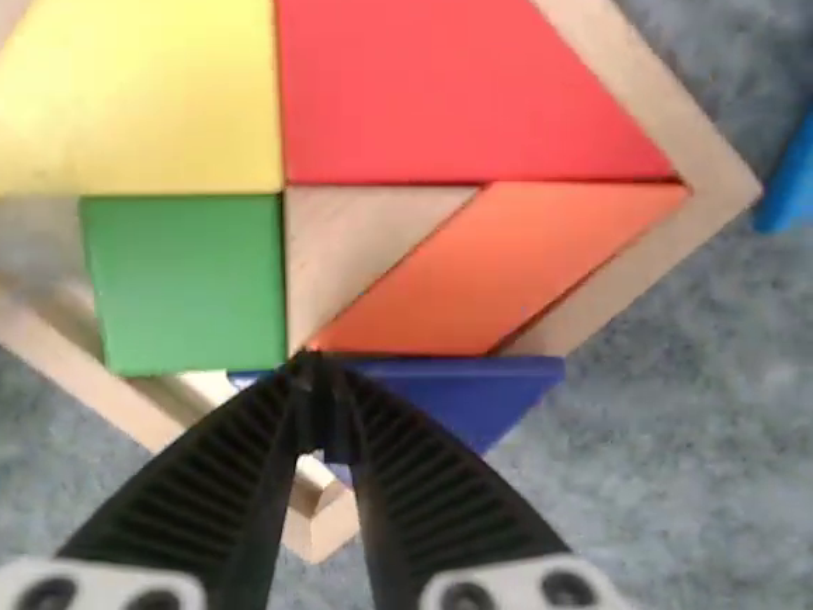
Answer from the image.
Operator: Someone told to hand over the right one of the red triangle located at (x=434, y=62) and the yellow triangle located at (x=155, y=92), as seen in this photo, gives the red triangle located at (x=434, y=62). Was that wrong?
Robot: no
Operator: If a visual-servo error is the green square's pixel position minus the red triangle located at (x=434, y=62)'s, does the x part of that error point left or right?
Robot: left
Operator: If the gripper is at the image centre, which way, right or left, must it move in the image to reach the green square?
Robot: left
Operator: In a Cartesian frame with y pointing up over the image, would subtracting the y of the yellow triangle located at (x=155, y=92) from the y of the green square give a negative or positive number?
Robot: negative
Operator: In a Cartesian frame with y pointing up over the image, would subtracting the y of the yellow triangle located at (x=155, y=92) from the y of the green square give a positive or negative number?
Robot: negative
